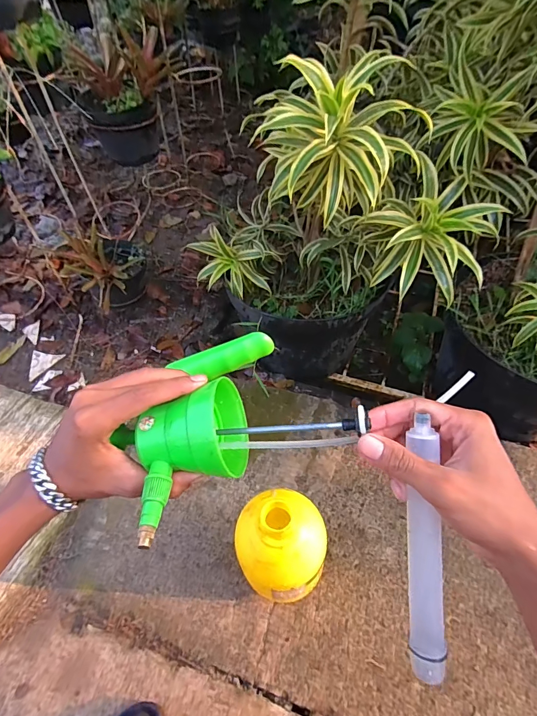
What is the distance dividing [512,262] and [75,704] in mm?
1076

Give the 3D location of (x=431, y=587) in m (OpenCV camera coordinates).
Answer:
(0.116, 0.163, 0.270)

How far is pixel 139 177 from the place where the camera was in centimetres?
135.0

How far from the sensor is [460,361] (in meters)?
0.76

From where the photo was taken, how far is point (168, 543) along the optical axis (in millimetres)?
672

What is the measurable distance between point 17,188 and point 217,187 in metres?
0.72

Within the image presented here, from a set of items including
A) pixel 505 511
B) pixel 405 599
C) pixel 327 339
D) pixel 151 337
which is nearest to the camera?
pixel 505 511

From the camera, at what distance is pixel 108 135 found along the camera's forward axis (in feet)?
2.31

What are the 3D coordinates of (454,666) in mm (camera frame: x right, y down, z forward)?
(269, 444, 547)

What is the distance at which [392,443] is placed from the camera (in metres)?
0.26

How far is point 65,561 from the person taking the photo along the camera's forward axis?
662mm

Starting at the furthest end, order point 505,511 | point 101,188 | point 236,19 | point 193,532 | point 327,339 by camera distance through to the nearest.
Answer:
point 101,188 > point 236,19 > point 327,339 > point 193,532 > point 505,511

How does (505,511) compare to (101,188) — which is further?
(101,188)

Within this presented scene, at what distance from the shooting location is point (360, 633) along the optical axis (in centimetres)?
57.8

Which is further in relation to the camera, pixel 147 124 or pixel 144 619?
pixel 147 124

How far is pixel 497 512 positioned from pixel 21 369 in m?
1.01

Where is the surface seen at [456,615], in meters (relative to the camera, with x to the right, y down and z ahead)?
(0.289, 0.395, 0.583)

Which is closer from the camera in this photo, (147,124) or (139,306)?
(147,124)

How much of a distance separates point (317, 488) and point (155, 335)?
579mm

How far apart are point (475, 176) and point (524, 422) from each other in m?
0.46

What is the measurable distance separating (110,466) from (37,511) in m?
0.06

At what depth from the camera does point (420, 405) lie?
276 mm

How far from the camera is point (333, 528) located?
0.68 m
